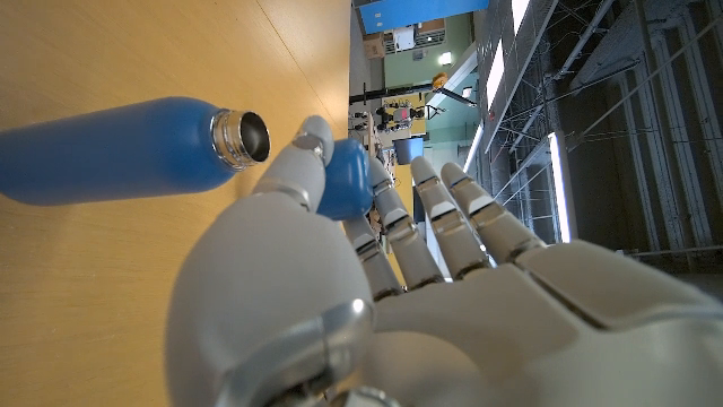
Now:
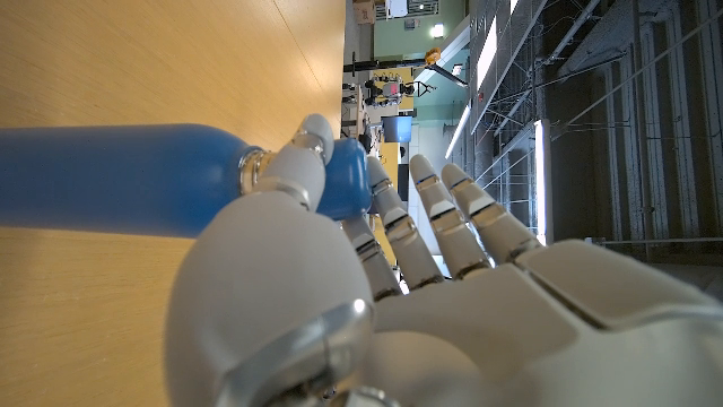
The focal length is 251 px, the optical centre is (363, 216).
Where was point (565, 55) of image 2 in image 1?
[575, 69]
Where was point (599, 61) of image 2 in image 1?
[611, 71]
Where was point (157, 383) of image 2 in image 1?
[161, 368]
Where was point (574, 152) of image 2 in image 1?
[595, 162]
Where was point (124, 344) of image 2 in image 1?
[132, 324]
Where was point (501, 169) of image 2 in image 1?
[519, 185]
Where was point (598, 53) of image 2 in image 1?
[609, 64]
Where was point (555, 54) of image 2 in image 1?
[564, 69]
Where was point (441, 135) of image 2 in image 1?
[455, 156]
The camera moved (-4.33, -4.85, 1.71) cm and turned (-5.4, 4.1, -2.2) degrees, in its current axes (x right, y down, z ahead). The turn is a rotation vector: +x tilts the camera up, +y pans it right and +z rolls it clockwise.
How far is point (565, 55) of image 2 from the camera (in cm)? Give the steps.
In image 1: (575, 69)
Lens distortion: small, but non-square pixels can throw off triangulation
Depth: about 411.2 cm
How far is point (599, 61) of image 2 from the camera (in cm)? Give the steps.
In image 1: (611, 71)
Lens distortion: small, but non-square pixels can throw off triangulation
Depth: about 373.4 cm
